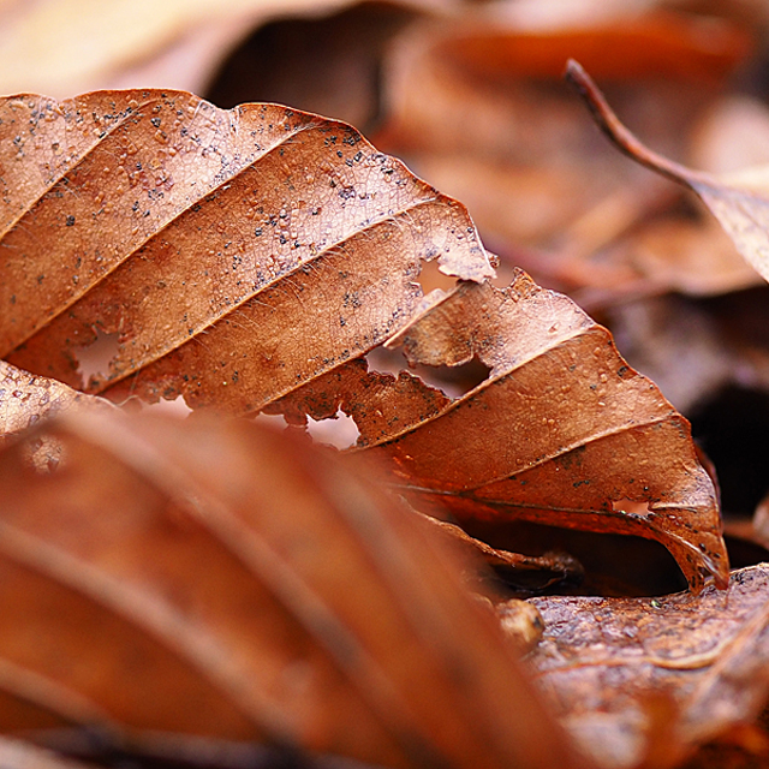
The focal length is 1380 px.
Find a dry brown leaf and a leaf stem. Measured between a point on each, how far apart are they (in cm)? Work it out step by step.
Dry brown leaf: pixel (213, 302), depth ≈ 9.1 cm
Leaf stem: pixel (620, 130), depth ≈ 10.7 cm
Difference across the image ≈ 3.4 cm
Depth difference = 10.7 - 9.1 = 1.6 cm
Distance = √(difference across the image² + depth difference²) = √(3.4² + 1.6²) = 3.8 cm
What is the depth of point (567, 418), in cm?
8.7
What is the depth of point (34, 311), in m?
0.094
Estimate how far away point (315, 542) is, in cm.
6.3
